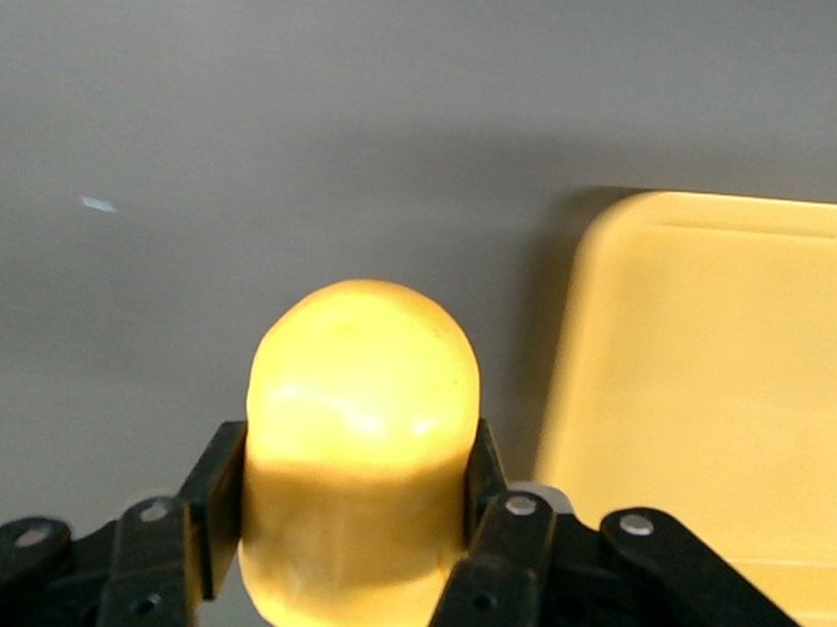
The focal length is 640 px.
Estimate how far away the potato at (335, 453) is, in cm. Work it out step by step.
Physical span ≈ 5.0 cm
Endpoints: (245, 449), (468, 459)
Span in the image = sqrt((468 - 245)^2 + (459 - 449)^2) = 223 px
Distance from the camera = focal length * physical span / span in the image = 640 * 5.0 / 223 = 14.3 cm
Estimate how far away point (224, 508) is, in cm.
13.3
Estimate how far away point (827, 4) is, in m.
0.295
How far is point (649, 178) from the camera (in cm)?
31.8
